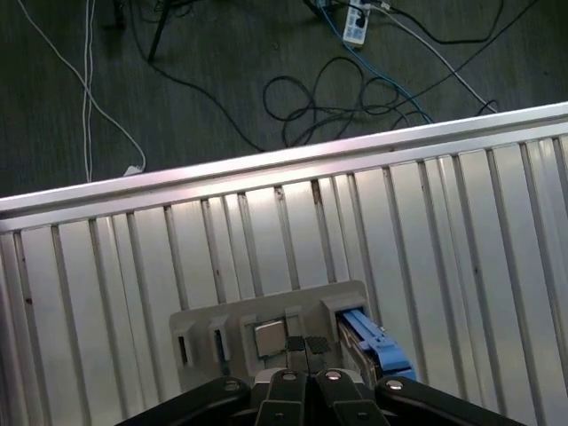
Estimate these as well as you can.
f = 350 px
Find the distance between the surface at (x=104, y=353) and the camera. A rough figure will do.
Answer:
0.37 m
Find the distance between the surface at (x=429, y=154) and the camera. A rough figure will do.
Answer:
0.39 m
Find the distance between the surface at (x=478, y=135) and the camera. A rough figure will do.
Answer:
0.39 m
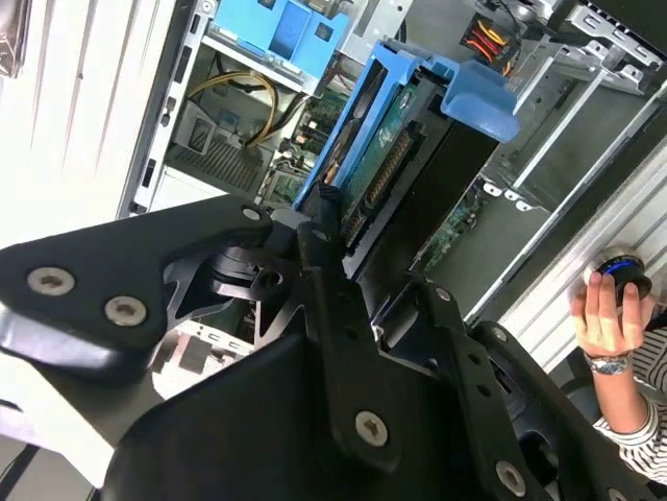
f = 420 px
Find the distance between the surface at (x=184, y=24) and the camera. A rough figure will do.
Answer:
0.28 m
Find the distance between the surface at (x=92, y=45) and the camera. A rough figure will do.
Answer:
0.44 m
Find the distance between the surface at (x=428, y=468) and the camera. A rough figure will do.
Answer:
0.07 m
